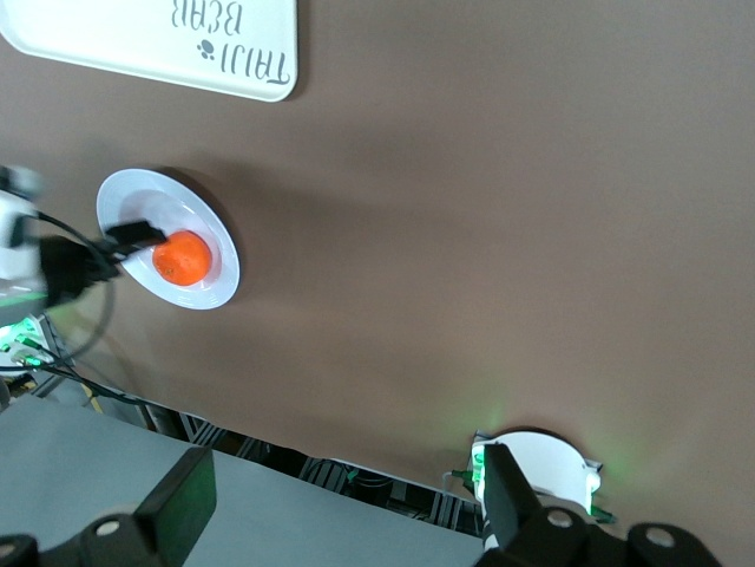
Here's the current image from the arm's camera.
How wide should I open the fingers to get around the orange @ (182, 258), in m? Approximately 0.075 m
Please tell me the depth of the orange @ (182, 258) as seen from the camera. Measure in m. Approximately 0.603 m
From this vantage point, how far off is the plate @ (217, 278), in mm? Approximately 638 mm
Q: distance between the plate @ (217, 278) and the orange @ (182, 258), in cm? Approximately 5.6 cm
